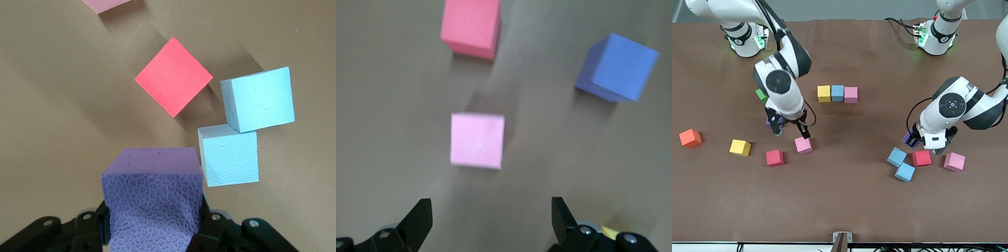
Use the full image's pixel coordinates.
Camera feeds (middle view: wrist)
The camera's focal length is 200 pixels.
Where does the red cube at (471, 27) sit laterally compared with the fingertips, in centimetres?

Left 3 cm.

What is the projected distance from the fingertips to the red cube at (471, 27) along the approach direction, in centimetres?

9 cm.

